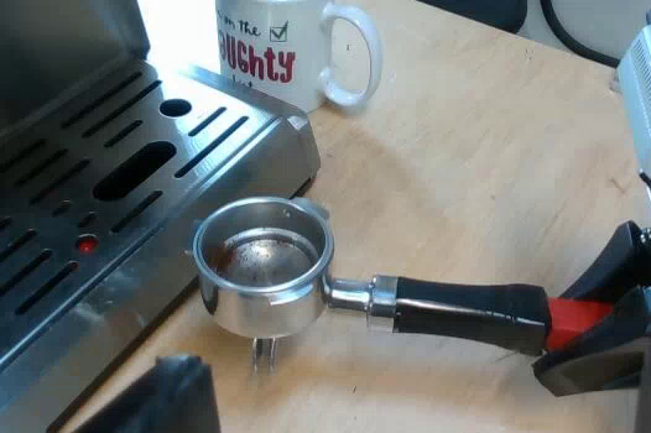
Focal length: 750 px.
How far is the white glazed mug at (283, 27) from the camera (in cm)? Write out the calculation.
True span ≈ 10.8 cm
Edges: (217, 27), (375, 27)
Span in pixels = 375 − 217 = 158 px
Distance = focal length × true span / span in pixels = 750 × 10.8 / 158 = 51.3 cm
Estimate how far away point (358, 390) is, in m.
0.393
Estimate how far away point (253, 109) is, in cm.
45.7
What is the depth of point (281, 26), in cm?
49.1
